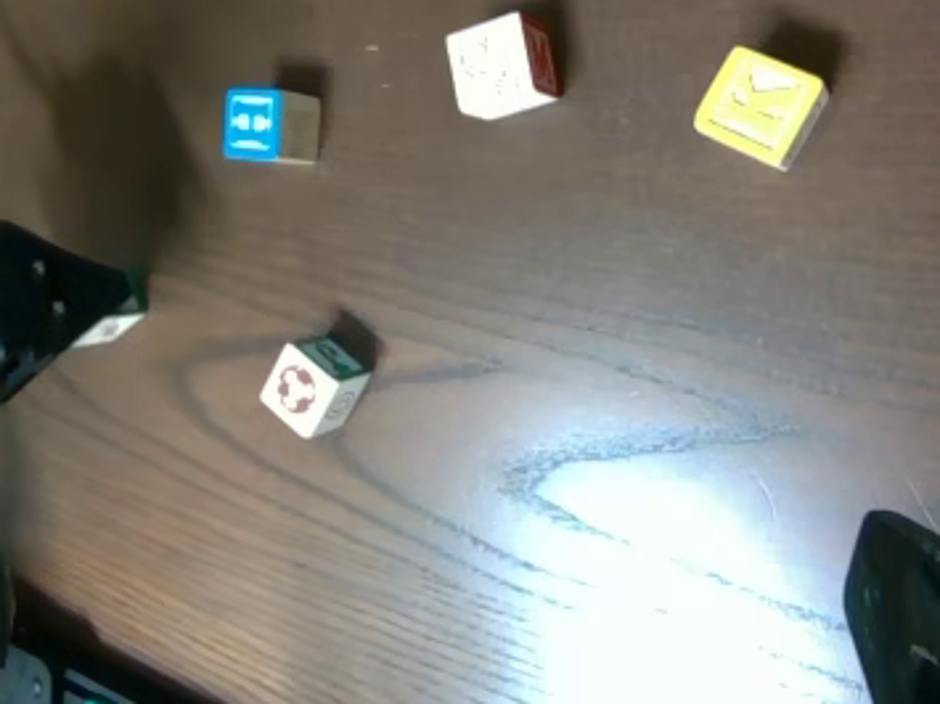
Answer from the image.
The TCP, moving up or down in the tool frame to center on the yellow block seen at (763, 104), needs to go 0.3 in up.
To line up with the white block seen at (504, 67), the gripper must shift right.
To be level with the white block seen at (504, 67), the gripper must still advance 9.6 in.
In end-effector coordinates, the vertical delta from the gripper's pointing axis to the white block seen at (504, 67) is 0.4 in up.
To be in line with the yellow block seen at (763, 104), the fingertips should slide 4.3 in to the right.
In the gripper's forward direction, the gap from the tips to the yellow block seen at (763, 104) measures 7.7 in.
